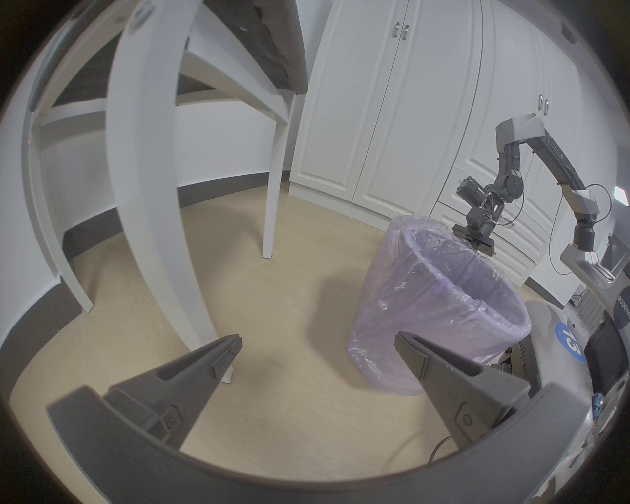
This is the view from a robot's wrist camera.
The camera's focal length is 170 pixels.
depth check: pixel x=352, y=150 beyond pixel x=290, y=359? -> yes
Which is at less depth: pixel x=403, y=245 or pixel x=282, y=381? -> Between pixel x=282, y=381 and pixel x=403, y=245, the nearer to the camera turns out to be pixel x=403, y=245.
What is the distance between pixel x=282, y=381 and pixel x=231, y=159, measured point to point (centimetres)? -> The straight-line distance between pixel x=282, y=381 and pixel x=231, y=159 is 93.1 centimeters.
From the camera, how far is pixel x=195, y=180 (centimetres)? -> Relative to the camera, pixel x=195, y=180 sits at a depth of 61.9 centimeters.
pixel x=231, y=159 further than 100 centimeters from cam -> no
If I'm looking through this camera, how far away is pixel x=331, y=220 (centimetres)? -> Pixel x=331, y=220 has a depth from the camera of 83.2 centimeters.
